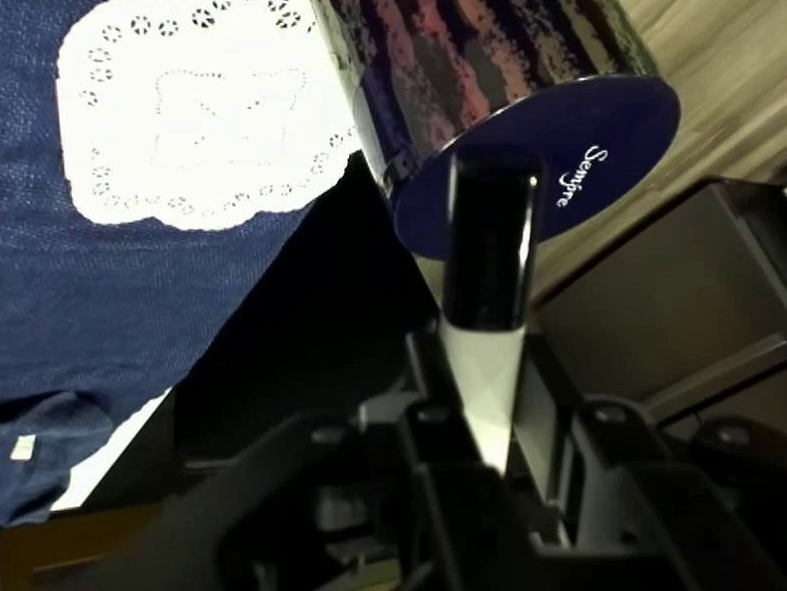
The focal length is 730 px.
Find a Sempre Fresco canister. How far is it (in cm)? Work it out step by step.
Position in the image: (485, 45)
Opposite edges: (354, 114), (625, 16)
Size in the image = sqrt((625 - 354)**2 + (114 - 16)**2) = 288 px
Physical size ~ 11.0 cm
Distance = focal length * physical size / size in the image = 730 * 11.0 / 288 = 27.9 cm
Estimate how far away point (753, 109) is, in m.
2.382
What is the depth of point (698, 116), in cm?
232.5
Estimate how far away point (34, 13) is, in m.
0.393
